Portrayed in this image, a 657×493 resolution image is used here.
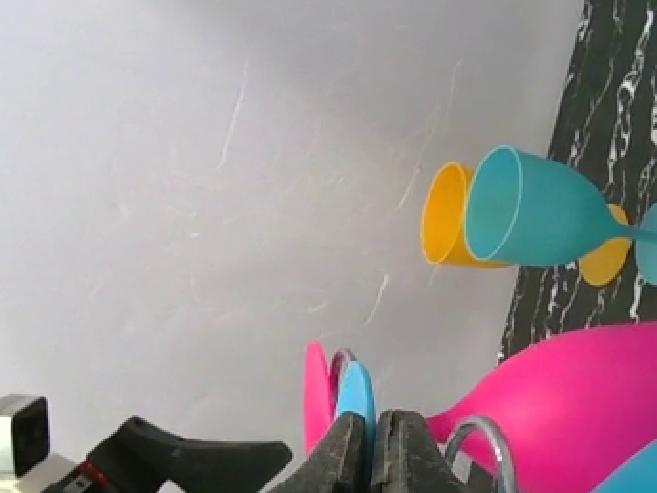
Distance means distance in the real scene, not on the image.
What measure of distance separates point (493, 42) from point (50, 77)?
426 mm

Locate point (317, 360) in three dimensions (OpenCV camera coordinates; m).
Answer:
(-0.004, 0.044, 0.289)

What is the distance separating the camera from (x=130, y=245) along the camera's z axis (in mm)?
750

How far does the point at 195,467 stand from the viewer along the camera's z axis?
51.0cm

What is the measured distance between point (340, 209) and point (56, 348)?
0.310 m

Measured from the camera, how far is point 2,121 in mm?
707

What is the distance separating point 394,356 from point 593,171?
0.959 feet

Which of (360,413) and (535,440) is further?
(535,440)

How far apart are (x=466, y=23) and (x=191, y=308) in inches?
15.76

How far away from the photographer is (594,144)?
0.714 metres

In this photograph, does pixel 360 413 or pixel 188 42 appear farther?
pixel 188 42

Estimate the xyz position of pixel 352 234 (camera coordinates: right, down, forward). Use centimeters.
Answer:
(2.6, -1.2, 79.6)

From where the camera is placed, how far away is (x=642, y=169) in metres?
0.640

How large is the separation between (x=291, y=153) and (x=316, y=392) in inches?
19.68

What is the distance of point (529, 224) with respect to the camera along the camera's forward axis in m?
0.513

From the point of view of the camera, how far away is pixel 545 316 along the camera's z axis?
746 mm

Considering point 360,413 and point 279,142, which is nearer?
point 360,413

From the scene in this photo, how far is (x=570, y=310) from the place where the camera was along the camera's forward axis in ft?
2.317

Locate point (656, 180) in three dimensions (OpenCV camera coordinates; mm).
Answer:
(277, -57, 620)

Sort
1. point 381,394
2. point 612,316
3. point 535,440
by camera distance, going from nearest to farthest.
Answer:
1. point 535,440
2. point 612,316
3. point 381,394

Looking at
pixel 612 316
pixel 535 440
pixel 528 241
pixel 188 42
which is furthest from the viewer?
pixel 188 42

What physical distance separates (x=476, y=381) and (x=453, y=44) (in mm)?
372

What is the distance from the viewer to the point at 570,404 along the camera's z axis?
0.277 metres
